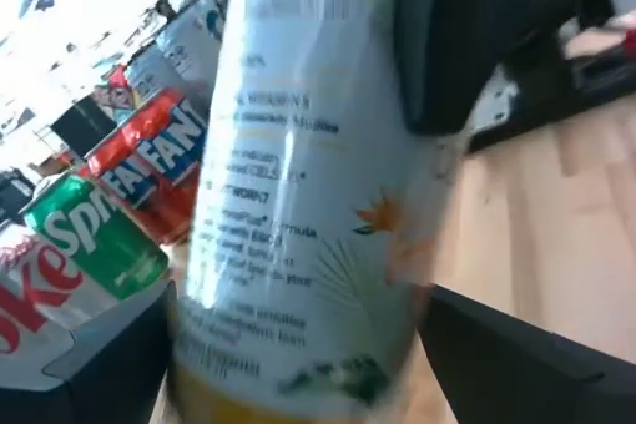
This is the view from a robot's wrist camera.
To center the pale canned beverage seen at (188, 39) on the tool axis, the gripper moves 67 millimeters to the left and 87 millimeters up.
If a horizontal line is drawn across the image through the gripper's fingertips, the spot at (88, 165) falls above it.
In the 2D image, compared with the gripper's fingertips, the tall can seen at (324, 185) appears higher.
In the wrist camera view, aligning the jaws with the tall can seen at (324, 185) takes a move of 1 millimeter to the right and 39 millimeters up.
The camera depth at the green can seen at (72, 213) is 315 millimeters.
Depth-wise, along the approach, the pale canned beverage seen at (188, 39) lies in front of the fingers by 251 millimeters.
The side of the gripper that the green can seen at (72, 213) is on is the left.
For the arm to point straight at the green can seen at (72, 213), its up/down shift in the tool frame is 42 millimeters down.
